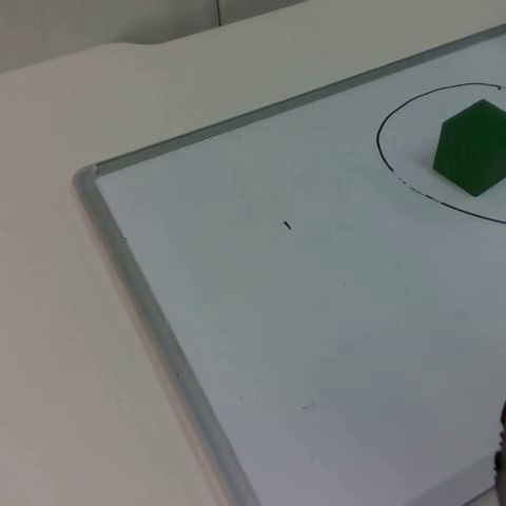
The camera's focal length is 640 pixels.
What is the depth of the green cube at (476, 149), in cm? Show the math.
Real size: about 6.8 cm
Endpoints: (457, 183), (500, 110)
Size in pixels = sqrt((500 - 457)^2 + (183 - 110)^2) = 85 px
Depth = focal length * real size / size in pixels = 640 * 6.8 / 85 = 51.2 cm
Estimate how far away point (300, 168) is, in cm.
57.3
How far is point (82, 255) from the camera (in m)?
0.51
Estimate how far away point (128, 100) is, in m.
0.65
